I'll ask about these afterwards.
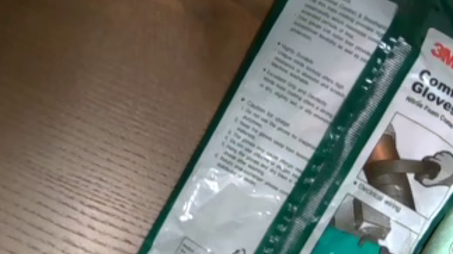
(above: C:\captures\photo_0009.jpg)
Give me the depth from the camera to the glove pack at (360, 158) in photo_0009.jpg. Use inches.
9.0 in
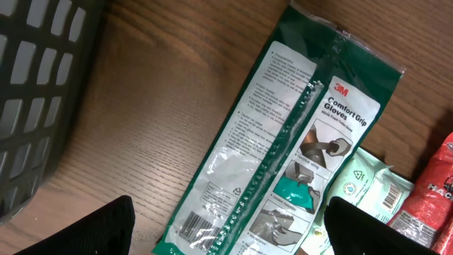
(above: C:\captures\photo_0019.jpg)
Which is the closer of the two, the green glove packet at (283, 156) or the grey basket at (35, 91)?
the grey basket
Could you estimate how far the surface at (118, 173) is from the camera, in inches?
9.6 in
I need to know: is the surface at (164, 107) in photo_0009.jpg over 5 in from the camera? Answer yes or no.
yes
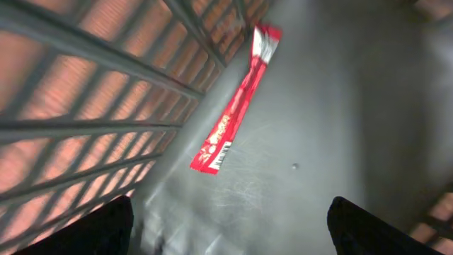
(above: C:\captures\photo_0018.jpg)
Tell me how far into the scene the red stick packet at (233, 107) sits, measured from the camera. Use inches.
8.9 in
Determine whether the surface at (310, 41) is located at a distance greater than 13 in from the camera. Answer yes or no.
no
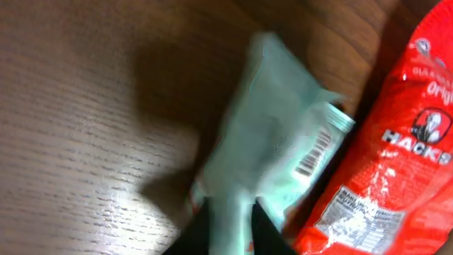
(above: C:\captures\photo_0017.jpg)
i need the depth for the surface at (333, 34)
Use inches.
4.9 in
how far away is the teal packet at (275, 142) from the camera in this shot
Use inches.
4.5 in
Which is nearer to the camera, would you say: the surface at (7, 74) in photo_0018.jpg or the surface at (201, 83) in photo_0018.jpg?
the surface at (7, 74) in photo_0018.jpg
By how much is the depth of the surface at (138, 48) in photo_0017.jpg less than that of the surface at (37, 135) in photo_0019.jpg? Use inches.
3.2 in
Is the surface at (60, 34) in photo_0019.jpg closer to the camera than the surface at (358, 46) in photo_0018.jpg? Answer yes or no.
yes
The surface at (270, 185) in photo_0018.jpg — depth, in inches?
9.2 in
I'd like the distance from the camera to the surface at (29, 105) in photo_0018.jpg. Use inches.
3.0 in
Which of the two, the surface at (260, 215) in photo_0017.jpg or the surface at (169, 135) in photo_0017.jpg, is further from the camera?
the surface at (169, 135) in photo_0017.jpg
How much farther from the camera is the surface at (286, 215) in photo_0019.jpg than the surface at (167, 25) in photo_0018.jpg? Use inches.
4.8 in
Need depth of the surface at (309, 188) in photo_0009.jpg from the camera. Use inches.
9.2 in
